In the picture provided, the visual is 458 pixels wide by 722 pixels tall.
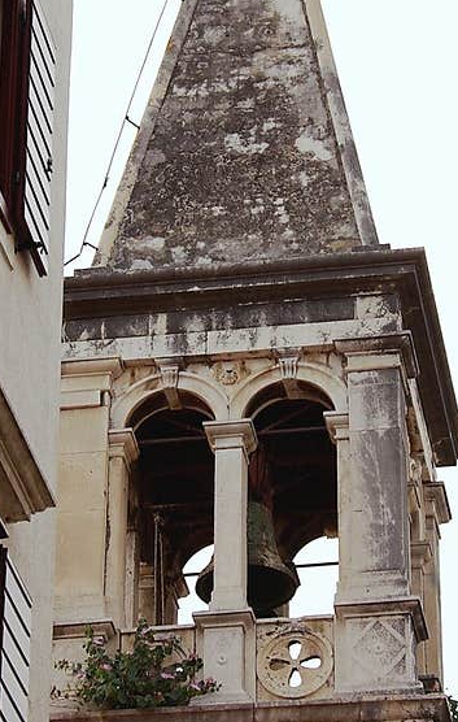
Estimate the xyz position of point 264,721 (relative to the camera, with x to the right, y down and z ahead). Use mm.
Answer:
(245, 2520, 21041)

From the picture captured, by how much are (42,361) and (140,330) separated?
10.1 m

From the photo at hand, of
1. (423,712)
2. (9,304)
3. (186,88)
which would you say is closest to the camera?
(9,304)

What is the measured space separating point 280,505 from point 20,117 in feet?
39.3

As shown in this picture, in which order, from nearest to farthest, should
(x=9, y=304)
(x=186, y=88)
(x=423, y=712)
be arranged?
(x=9, y=304), (x=423, y=712), (x=186, y=88)

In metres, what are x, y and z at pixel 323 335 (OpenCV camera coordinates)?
(0.72, -0.19, 22.91)

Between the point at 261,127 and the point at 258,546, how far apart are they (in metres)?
4.16

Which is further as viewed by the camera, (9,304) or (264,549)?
(264,549)

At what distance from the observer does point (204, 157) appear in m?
24.6

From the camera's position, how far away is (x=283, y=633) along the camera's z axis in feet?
70.9

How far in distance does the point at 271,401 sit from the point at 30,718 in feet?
35.6

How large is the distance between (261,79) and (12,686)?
557 inches

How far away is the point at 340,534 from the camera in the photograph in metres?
22.1

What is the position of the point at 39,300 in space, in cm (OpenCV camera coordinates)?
(-83, -26, 1310)

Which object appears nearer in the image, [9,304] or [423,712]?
[9,304]

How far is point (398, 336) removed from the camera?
2278 centimetres

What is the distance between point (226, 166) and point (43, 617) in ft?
40.6

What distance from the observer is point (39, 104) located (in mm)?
13335

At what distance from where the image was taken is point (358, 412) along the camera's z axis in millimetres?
22619

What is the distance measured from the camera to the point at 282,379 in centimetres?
2283

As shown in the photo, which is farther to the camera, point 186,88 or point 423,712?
point 186,88

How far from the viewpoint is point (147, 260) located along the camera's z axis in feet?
78.1

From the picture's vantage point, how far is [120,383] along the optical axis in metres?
23.0
